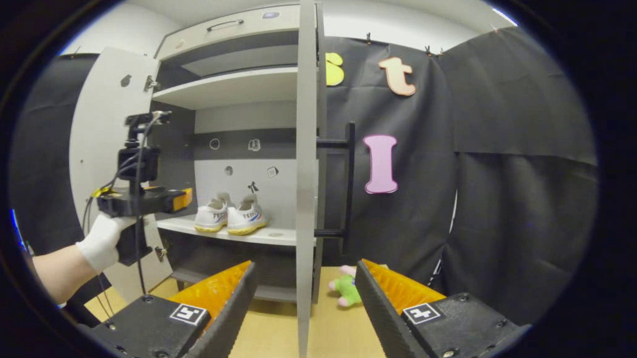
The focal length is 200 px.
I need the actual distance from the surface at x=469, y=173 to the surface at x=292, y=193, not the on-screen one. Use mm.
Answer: 858 mm.
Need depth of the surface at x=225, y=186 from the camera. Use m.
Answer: 0.710 m.
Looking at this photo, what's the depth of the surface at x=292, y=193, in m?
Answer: 0.716 m.
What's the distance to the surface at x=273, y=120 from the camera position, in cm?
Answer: 68.3 cm.
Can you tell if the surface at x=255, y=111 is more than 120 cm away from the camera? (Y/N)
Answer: N.
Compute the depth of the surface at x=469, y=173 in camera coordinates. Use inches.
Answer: 30.2 in.
